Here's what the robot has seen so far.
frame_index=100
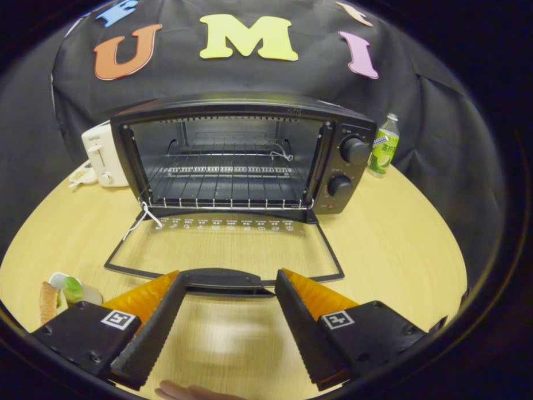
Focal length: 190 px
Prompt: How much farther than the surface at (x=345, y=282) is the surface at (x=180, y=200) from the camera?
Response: 0.039 m

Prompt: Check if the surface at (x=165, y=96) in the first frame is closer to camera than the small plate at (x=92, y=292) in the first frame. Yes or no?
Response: no

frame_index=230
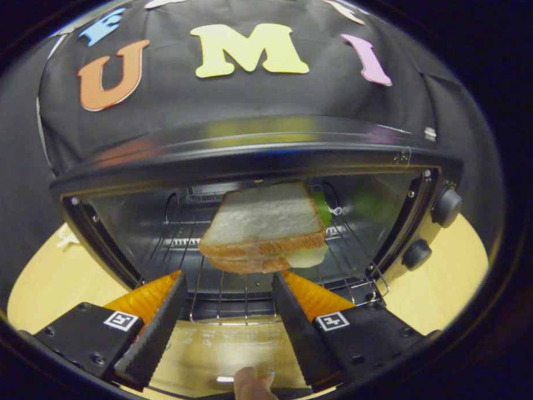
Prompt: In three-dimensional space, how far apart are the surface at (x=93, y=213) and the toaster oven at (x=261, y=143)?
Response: 0.123 m

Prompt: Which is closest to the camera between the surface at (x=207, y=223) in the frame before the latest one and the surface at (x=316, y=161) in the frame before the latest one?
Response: the surface at (x=316, y=161) in the frame before the latest one

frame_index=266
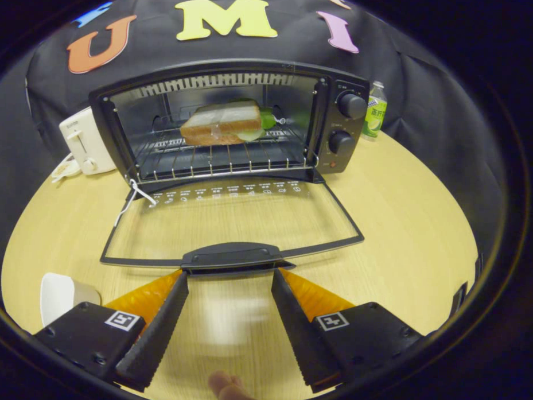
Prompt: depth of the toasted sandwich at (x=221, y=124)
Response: 0.201 m

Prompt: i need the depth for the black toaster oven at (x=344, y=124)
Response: 0.200 m

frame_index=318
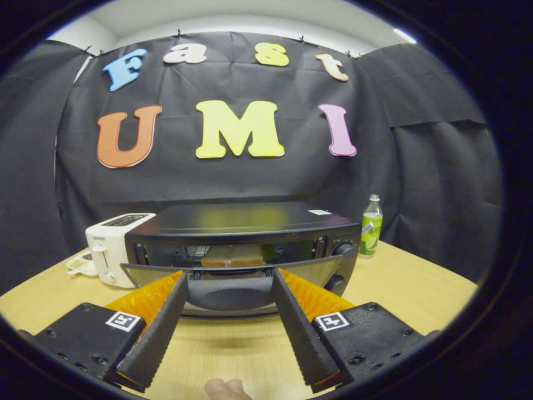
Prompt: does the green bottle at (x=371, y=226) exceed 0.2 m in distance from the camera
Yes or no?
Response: yes

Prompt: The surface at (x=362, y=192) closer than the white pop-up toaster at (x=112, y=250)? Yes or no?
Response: no

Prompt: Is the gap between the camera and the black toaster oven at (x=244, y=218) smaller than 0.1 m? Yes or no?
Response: no

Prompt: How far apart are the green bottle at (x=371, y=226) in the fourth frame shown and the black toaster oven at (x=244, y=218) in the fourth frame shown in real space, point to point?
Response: 0.353 m

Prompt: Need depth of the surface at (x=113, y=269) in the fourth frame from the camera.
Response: 0.252 m

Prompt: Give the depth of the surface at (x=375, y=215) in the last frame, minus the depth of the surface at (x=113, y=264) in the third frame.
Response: 0.306 m

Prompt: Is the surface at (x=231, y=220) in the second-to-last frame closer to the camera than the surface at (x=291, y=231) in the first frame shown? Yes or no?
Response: yes

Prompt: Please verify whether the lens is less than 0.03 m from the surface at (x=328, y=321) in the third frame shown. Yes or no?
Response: no

